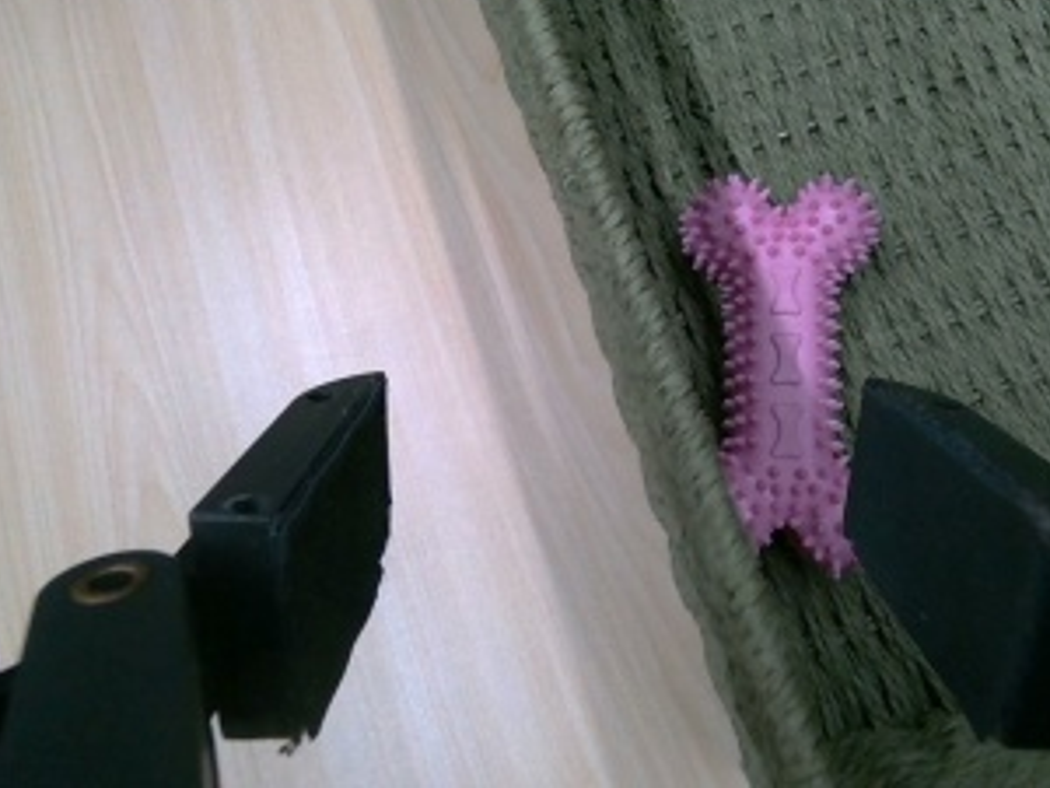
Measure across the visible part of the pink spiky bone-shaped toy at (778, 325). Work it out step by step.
Physical size ~ 9.5 cm
Edges: (778, 204), (778, 530)
Size in the image = 530 - 204 = 326 px
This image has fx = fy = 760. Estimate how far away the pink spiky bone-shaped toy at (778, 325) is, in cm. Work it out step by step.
Depth = focal length * physical size / size in the image = 760 * 9.5 / 326 = 22.1 cm
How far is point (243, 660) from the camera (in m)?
0.070
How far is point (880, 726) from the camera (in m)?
0.221
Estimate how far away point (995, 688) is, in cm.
7.2
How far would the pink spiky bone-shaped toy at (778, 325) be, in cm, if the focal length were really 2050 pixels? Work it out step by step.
Depth = focal length * physical size / size in the image = 2050 * 9.5 / 326 = 59.7 cm
